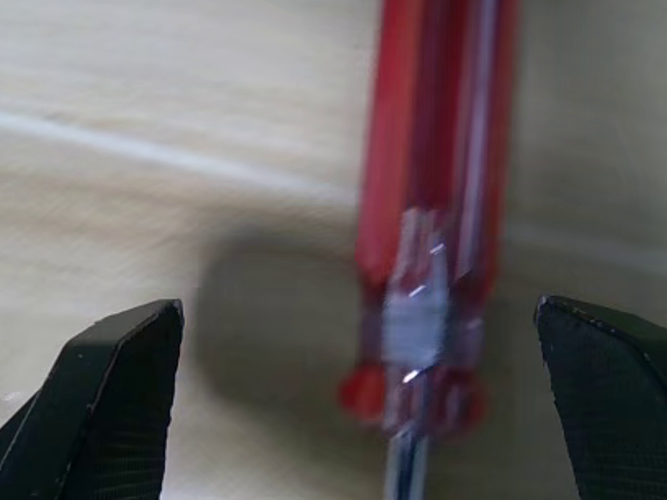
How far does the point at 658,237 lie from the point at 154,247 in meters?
0.094

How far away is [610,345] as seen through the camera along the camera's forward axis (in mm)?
82

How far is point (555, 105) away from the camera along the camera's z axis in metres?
0.126

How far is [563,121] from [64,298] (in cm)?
9.9

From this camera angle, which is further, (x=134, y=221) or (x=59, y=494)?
(x=134, y=221)

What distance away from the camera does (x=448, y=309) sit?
99 millimetres

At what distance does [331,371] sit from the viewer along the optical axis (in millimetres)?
112

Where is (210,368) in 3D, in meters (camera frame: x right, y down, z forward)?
(-0.021, 0.021, 0.110)

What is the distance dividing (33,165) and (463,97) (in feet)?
0.257

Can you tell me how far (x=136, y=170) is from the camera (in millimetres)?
118

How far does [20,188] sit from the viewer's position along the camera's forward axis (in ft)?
0.381

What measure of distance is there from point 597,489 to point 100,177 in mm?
96

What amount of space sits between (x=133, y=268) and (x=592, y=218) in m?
0.086

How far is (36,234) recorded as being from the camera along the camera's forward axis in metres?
0.114

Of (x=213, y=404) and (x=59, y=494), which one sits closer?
(x=59, y=494)

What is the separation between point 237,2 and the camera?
0.126 metres

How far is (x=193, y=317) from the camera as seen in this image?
0.112 meters

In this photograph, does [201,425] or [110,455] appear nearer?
[110,455]

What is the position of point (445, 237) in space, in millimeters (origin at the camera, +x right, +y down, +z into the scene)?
(17, -2, 101)

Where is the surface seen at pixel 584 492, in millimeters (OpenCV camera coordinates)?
(34, 33, 87)
